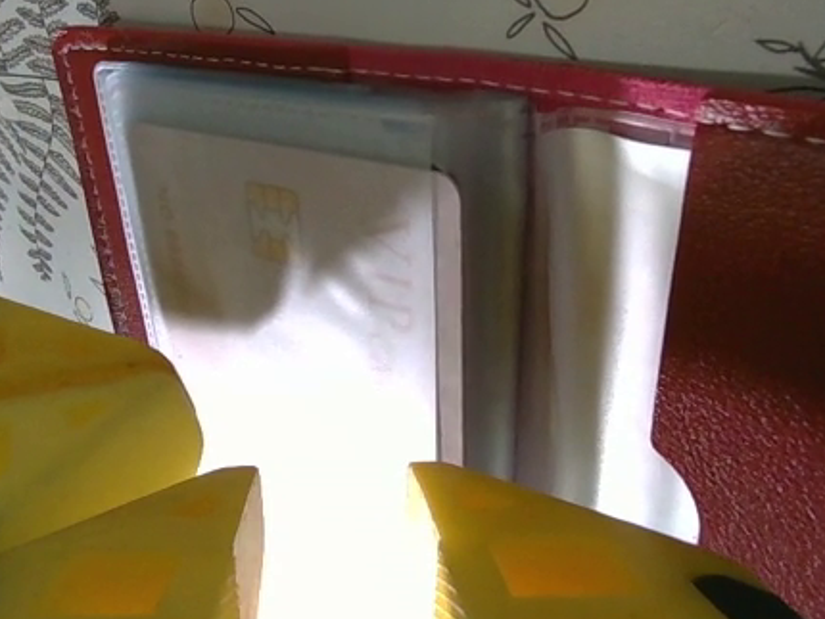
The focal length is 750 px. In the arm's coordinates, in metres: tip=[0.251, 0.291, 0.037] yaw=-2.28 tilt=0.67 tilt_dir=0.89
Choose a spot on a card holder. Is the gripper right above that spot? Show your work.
Card holder: pixel (791, 382)
Going straight down, the gripper lands at: (396, 437)
Offset right in the picture ~ 0.041 m
Offset up in the picture ~ 0.025 m
Picture right, in the arm's axes = (cos(yaw), sin(yaw)) = (cos(-2.28), sin(-2.28)) = (-0.651, -0.759)
Picture up, in the arm's axes = (-sin(yaw), cos(yaw)) = (0.759, -0.651)
Move = offset right * picture right + offset up * picture up = 0.041 * (-0.651, -0.759) + 0.025 * (0.759, -0.651) = (-0.008, -0.047) m
Goal = tip + move = (0.251, 0.291) + (-0.008, -0.047) = (0.243, 0.244) m
Distance to move = sqrt((-0.008)**2 + (-0.047)**2) = 0.048 m
Lined up (within 0.02 m)? 0.048 >= 0.02, so no
